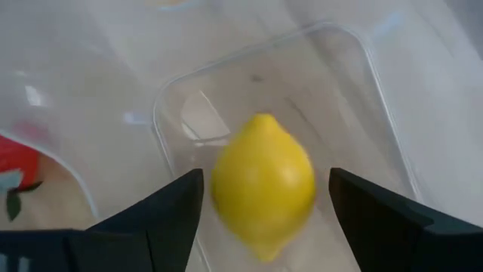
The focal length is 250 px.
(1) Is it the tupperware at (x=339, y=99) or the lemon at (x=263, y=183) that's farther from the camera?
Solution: I think the tupperware.
